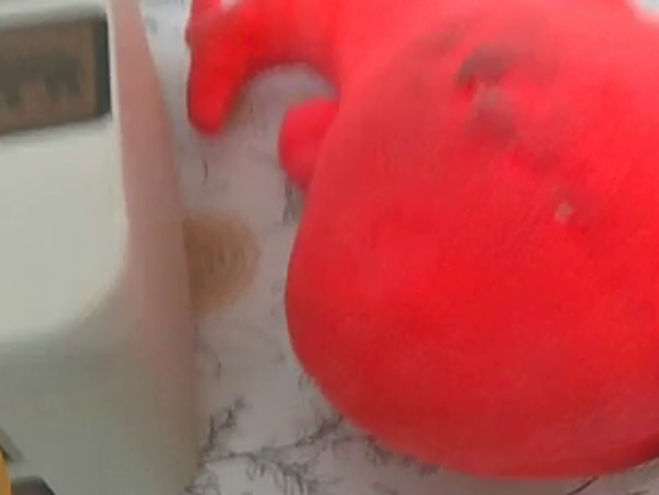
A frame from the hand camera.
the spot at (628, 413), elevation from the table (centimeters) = 6.1
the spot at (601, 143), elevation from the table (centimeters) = 9.5
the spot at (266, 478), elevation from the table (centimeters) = 0.0
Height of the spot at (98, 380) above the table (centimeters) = 6.2
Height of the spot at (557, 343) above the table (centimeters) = 7.3
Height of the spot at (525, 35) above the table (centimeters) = 9.4
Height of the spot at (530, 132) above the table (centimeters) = 9.4
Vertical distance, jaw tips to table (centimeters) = 11.3
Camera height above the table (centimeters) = 20.4
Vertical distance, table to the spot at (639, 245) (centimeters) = 8.7
